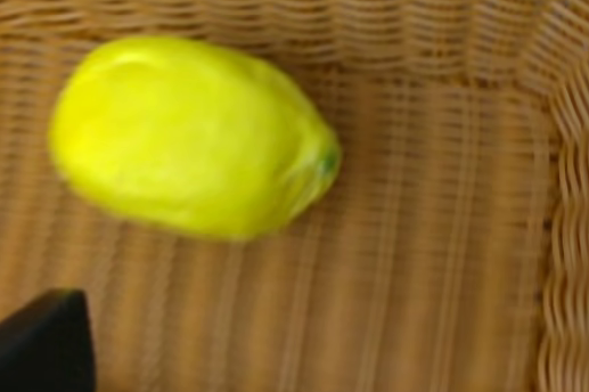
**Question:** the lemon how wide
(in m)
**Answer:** 0.055

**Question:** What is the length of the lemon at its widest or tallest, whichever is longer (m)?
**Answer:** 0.084

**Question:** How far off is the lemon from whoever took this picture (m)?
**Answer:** 0.193

